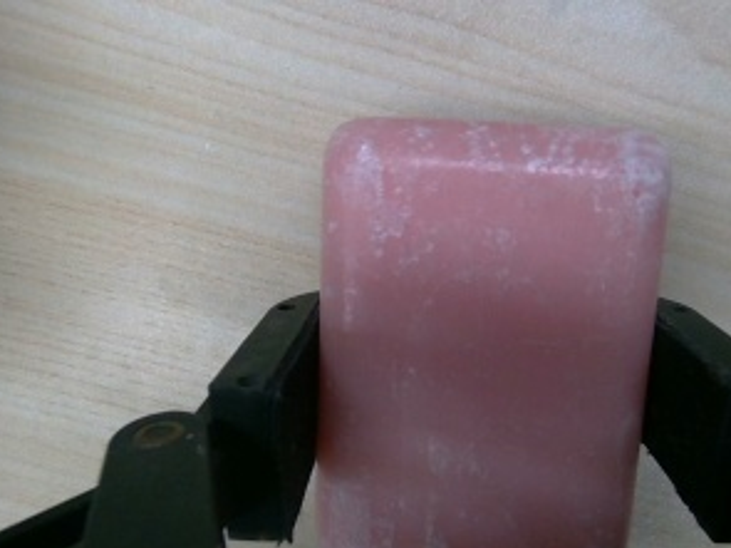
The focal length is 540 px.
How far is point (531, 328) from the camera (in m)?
0.074
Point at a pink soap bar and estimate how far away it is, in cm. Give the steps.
Location: (496, 219)
Opposite edges: (322, 349), (647, 363)
Size in the image = sqrt((647 - 322)^2 + (363 - 349)^2) = 325 px
Physical size: about 4.7 cm
Depth = focal length * physical size / size in the image = 540 * 4.7 / 325 = 7.8 cm
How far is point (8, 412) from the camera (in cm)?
12.2
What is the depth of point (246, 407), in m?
0.068
